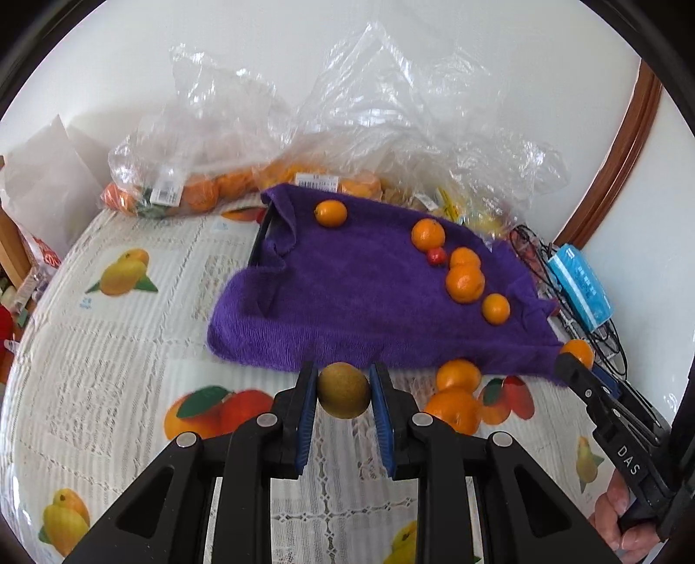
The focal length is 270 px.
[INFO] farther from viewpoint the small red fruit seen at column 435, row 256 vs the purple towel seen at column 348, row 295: small red fruit
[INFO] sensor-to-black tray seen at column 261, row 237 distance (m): 0.23
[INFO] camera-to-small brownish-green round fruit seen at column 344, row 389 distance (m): 0.11
